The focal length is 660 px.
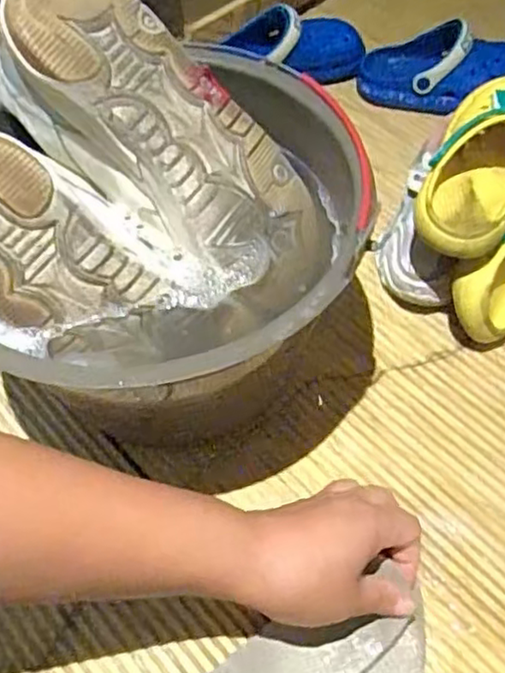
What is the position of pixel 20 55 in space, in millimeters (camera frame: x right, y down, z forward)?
(-129, -157, 373)

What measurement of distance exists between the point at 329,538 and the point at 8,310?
0.756ft

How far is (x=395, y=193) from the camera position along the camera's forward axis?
620 millimetres

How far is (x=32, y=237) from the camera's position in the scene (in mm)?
391

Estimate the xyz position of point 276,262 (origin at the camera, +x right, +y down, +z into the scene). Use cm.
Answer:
(1.6, -4.9, 43.8)

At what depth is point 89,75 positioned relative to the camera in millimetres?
382

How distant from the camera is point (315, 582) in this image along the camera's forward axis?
34.6 cm

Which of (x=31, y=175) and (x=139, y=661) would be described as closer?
(x=31, y=175)

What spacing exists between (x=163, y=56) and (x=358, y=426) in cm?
29.1

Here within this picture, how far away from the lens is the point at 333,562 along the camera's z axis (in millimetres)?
351

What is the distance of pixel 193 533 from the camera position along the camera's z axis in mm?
320

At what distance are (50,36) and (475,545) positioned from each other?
415mm

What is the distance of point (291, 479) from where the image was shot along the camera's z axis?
480 mm

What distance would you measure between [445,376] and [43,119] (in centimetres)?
34.2

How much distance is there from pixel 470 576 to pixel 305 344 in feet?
0.689

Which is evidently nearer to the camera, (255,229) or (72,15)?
(72,15)

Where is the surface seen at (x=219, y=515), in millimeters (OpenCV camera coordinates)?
(-16, 90, 334)

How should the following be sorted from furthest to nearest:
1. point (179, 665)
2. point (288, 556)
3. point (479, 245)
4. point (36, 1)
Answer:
point (479, 245), point (179, 665), point (36, 1), point (288, 556)

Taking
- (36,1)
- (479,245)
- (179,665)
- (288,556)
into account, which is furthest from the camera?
(479,245)

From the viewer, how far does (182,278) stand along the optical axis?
42.2 cm

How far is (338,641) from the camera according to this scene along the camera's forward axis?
0.406 metres

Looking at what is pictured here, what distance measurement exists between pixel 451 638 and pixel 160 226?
32.8 cm

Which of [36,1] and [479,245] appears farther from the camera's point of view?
[479,245]
